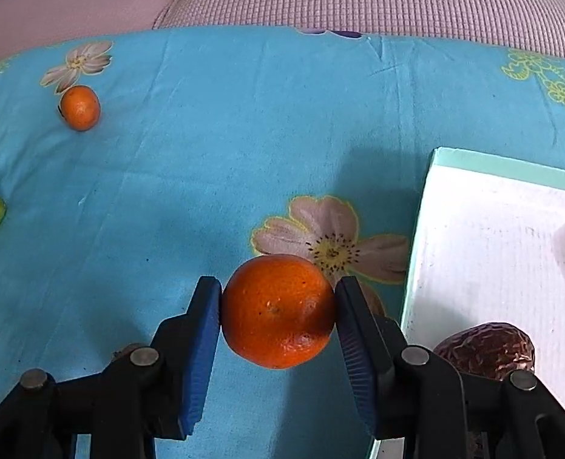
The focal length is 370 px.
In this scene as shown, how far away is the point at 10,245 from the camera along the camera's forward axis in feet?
0.687

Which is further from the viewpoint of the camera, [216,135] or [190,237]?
[216,135]

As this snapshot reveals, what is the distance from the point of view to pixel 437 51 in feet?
0.865

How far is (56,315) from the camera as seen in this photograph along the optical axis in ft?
0.597

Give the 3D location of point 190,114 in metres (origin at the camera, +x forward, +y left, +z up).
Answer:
(0.252, 0.066, 0.082)

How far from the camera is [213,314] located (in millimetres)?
109

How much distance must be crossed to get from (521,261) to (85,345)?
0.235m

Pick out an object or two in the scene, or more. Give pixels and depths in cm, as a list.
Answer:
- large brown date [488, 350]: 12.7 cm

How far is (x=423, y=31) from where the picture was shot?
309mm

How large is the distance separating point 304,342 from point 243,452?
7.3 cm

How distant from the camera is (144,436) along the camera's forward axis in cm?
5.7

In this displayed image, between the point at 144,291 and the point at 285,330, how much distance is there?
106 mm

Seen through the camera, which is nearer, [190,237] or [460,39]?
[190,237]

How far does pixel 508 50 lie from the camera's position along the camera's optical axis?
0.262 m

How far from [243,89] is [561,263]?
240 millimetres

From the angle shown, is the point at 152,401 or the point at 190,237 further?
the point at 190,237

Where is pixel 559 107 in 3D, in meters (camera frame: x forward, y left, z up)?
(0.222, -0.219, 0.089)

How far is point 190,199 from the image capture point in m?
0.215
